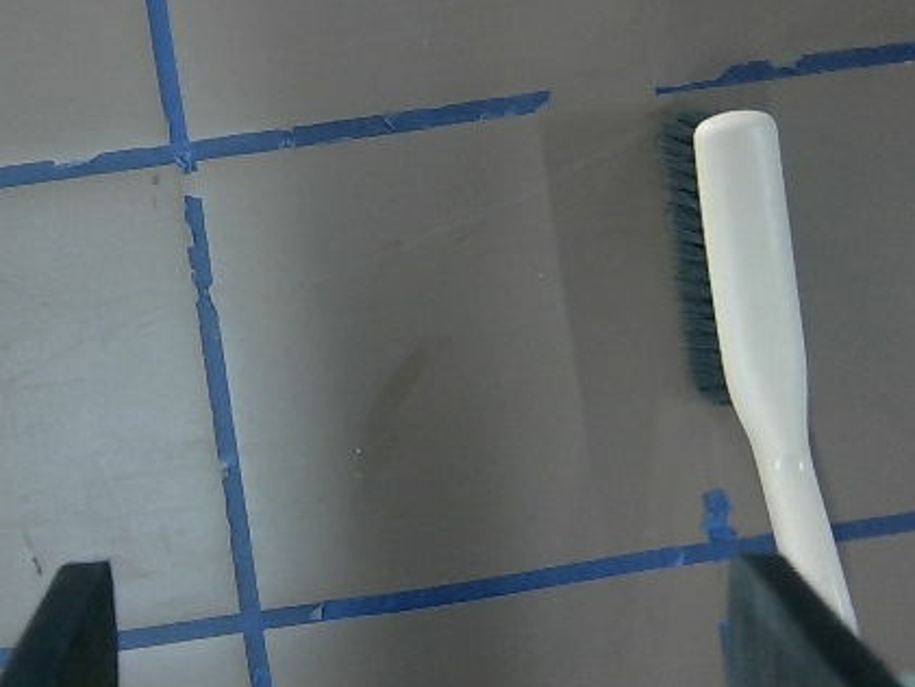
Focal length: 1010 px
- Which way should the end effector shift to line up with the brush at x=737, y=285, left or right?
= right
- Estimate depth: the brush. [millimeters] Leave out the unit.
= 454
